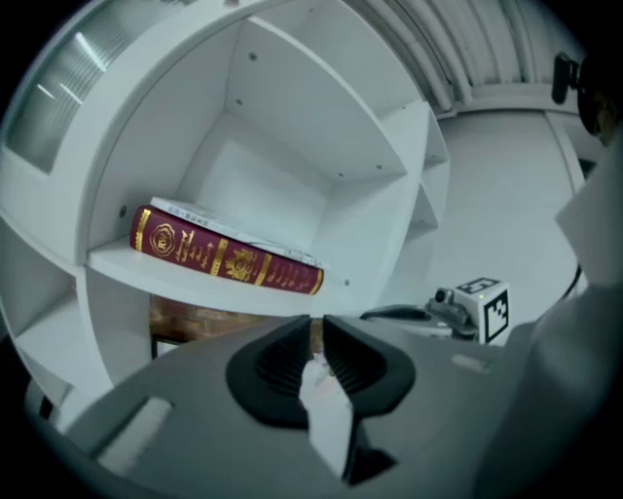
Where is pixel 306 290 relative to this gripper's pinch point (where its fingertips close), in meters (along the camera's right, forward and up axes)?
(-0.021, 0.127, -0.023)

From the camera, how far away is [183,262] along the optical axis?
0.443 ft

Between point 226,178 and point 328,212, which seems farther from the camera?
point 328,212

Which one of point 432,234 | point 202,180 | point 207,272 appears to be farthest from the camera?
point 432,234

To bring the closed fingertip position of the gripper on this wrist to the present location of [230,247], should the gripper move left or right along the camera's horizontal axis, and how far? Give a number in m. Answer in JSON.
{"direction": "left", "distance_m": 0.108}

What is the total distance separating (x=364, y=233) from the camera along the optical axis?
1.064ft

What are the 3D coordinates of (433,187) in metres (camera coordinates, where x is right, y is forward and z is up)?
(0.479, 0.468, 0.229)

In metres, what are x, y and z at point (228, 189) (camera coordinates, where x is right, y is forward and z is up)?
(-0.204, 0.309, 0.132)

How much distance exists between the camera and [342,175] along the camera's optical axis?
408 millimetres

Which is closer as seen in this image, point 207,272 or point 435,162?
point 207,272

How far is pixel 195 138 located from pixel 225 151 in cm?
8.3

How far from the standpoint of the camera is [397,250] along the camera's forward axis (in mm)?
268

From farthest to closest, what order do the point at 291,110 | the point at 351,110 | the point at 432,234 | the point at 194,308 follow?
the point at 432,234 > the point at 194,308 > the point at 291,110 > the point at 351,110

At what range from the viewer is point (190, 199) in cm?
26.7

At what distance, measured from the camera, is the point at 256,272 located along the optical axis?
18.4 centimetres

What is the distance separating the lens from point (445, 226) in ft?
1.343

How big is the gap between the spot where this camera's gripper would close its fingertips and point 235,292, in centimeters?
10.5

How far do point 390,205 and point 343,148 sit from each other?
16.3cm

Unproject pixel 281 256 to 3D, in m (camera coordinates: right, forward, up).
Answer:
(-0.046, 0.208, -0.017)

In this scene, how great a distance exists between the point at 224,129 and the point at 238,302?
0.383 metres

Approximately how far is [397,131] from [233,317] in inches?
31.02

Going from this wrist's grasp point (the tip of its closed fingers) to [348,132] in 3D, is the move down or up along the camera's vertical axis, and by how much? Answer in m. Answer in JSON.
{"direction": "up", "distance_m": 0.267}

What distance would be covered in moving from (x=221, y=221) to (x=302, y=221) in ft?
0.891

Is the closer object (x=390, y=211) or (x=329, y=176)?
(x=390, y=211)

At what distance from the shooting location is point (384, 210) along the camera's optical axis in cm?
30.0

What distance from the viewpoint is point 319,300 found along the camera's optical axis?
243mm

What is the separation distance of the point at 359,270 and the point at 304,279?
13.8cm
